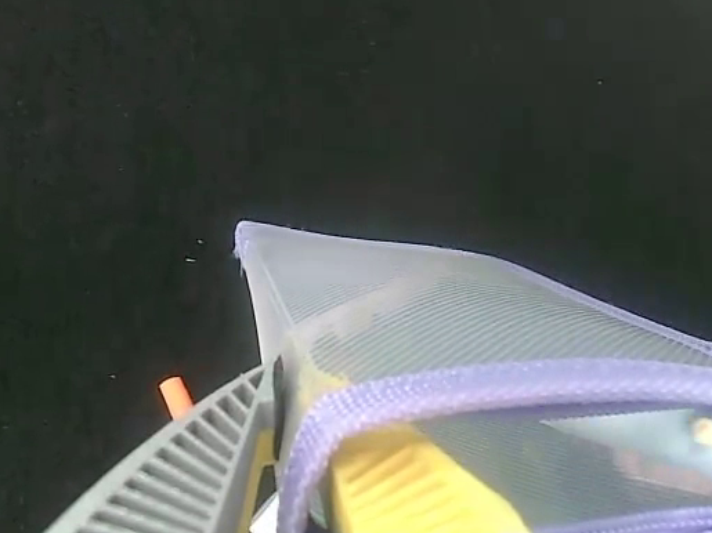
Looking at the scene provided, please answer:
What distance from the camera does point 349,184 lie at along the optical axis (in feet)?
0.95

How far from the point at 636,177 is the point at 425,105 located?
11.4 cm

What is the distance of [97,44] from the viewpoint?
0.917 ft

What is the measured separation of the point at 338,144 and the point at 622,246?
14.9 cm

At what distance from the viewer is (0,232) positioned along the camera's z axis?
257 millimetres

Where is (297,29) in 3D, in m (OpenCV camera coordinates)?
(-0.027, -0.112, 0.299)

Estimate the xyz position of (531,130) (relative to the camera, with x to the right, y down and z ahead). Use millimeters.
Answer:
(87, -67, 314)

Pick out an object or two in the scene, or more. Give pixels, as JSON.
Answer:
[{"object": "pouch", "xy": [479, 326]}]

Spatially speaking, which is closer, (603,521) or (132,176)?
(603,521)

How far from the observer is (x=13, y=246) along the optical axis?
25.7 cm

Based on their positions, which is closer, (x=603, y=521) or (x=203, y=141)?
(x=603, y=521)

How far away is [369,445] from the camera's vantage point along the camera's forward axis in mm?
105

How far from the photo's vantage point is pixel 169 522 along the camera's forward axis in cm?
8.6

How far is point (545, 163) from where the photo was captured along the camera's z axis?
0.31m

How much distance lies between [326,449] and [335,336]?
6.6 centimetres

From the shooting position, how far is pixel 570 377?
0.12m

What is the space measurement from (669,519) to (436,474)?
0.08 metres

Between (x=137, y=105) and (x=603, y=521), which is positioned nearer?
(x=603, y=521)
